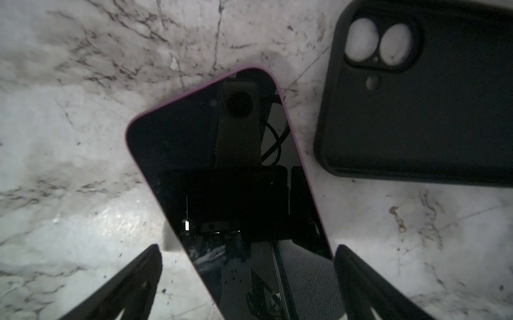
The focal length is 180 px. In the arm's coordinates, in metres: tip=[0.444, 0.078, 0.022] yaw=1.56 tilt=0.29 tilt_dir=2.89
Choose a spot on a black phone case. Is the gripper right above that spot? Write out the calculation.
Black phone case: pixel (428, 128)
Spot straight below the gripper: (247, 254)
Gap right in the image ~ 0.093 m
Gap up in the image ~ 0.062 m
Image right, in the arm's axes = (cos(yaw), sin(yaw)) = (cos(1.56), sin(1.56)) = (0.011, 1.000)
Image up, in the arm's axes = (-sin(yaw), cos(yaw)) = (-1.000, 0.011)
Move = gap right * image right + gap up * image up = 0.093 * (0.011, 1.000) + 0.062 * (-1.000, 0.011) = (-0.061, 0.094) m
Goal = tip + move = (0.444, 0.078) + (-0.061, 0.094) = (0.383, 0.172) m
Distance to move = sqrt((-0.061)**2 + 0.094**2) = 0.112 m
Lined up (within 0.02 m)? 0.112 >= 0.02, so no
